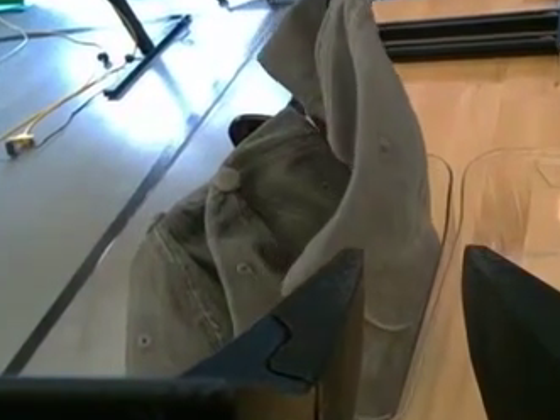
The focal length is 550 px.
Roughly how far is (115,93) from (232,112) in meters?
0.85

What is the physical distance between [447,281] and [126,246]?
1764 millimetres

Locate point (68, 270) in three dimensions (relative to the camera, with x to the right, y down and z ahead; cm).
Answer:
(-74.5, 21.1, 210.7)

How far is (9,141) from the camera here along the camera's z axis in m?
2.95

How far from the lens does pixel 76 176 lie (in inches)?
99.77

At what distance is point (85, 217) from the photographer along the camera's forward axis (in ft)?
7.52

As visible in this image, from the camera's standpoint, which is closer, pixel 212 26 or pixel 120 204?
pixel 120 204

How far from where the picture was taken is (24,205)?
2525mm

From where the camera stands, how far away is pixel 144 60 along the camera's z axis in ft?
10.27

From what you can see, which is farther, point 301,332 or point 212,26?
point 212,26

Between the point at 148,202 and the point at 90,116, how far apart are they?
936 mm

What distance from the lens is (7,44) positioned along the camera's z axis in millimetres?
4128

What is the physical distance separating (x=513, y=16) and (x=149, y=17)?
3285 mm

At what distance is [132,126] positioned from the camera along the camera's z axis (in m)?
2.68

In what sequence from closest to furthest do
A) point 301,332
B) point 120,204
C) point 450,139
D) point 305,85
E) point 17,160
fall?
1. point 301,332
2. point 305,85
3. point 450,139
4. point 120,204
5. point 17,160

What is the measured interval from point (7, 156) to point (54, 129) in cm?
25.3

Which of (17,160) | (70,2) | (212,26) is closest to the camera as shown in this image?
(17,160)

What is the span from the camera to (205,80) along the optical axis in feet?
9.04

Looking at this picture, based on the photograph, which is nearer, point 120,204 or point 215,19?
point 120,204

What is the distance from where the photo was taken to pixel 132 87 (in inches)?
117.45

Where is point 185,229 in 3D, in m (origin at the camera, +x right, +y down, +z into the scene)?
(-0.054, 0.011, 0.334)

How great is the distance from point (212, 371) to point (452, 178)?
19.68 inches

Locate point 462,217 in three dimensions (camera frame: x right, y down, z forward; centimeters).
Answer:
(17.0, 0.7, 49.3)
